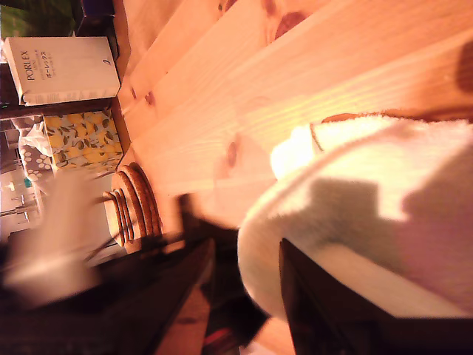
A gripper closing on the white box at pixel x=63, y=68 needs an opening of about eleven centimetres.
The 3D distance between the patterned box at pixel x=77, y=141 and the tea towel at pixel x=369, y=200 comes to sixty-one centimetres.
